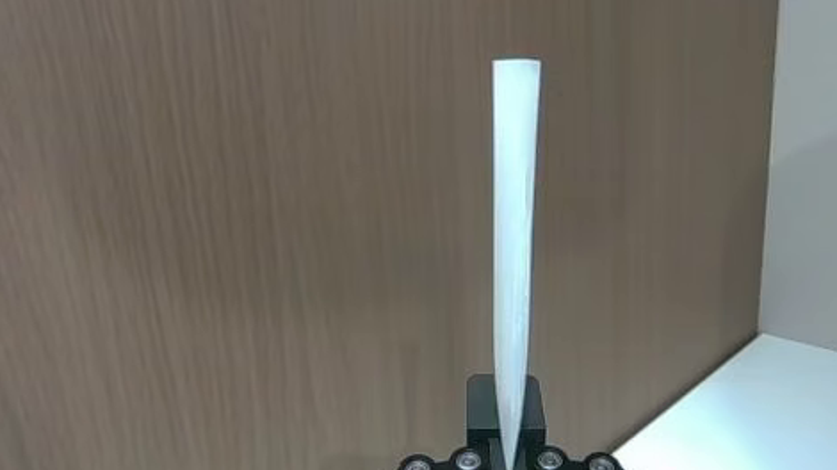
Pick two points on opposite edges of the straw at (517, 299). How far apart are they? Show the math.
Real size ~ 8.8 cm
Edge pixels: (517, 59), (517, 445)
Size in pixels = 445 - 59 = 386 px
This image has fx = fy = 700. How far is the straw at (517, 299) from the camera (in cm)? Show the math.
Distance = focal length * real size / size in pixels = 700 * 8.8 / 386 = 16.0 cm
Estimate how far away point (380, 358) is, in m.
0.354
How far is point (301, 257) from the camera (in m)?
0.314
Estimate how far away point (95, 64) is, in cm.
24.2
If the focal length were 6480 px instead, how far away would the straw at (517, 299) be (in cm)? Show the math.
Distance = focal length * real size / size in pixels = 6480 * 8.8 / 386 = 147.7 cm
